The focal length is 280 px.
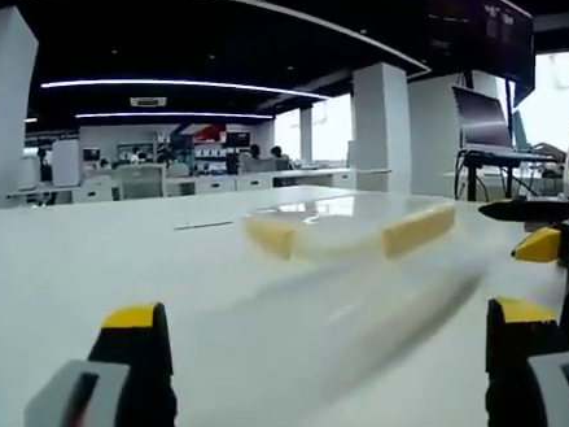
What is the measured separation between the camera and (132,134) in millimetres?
5598

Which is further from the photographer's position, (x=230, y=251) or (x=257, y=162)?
(x=257, y=162)

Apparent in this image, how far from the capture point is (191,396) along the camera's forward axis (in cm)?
12.8

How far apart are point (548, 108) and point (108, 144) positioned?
879.6cm

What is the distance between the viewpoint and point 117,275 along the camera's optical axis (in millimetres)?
294

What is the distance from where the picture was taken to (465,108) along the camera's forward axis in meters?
0.74

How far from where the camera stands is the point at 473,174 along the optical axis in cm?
84.5

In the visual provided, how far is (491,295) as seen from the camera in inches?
7.64

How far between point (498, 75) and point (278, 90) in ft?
16.78

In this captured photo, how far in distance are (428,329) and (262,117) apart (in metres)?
6.37

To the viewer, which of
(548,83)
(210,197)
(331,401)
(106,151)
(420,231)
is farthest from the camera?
(106,151)

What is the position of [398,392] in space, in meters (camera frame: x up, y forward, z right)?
(-0.104, 0.121, 0.058)

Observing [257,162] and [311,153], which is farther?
[311,153]

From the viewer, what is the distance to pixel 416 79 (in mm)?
4529

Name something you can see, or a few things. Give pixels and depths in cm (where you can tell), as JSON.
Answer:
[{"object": "clear plastic storage box", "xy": [337, 232]}, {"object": "monitor", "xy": [481, 116], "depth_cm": 76.0}, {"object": "yellow latch", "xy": [418, 229], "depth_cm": 19.1}, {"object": "white table", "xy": [46, 258]}]

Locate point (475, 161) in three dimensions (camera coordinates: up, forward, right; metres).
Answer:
(0.160, 0.744, 0.634)

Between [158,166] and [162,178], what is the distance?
0.11m

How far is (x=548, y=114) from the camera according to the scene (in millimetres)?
2545
